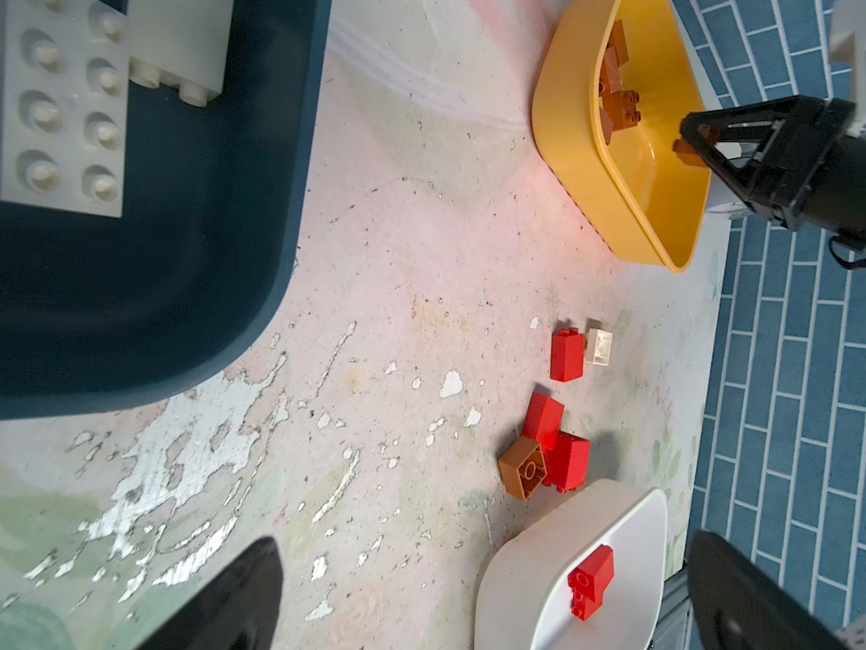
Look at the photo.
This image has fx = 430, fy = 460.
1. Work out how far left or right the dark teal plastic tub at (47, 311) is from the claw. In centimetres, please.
15.4 centimetres to the left
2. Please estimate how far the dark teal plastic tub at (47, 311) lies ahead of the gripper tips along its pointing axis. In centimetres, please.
7.1 centimetres
